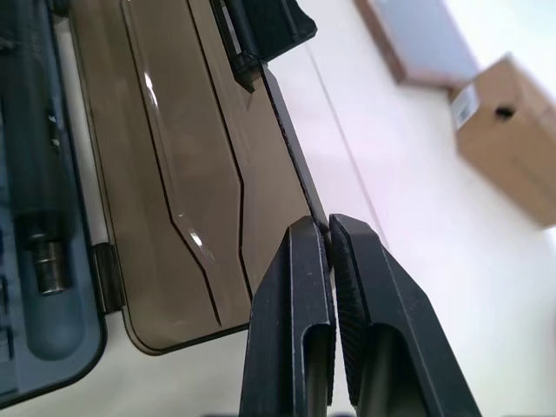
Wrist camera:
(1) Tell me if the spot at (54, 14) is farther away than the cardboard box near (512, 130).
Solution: No
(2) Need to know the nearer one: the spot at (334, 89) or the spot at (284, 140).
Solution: spot at (284, 140)
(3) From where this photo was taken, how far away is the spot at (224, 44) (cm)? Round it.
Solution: 12
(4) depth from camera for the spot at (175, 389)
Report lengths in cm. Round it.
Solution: 13
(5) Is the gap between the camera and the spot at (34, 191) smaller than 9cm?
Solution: No
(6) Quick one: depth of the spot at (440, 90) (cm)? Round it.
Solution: 45
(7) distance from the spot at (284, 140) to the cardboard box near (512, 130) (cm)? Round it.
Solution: 37
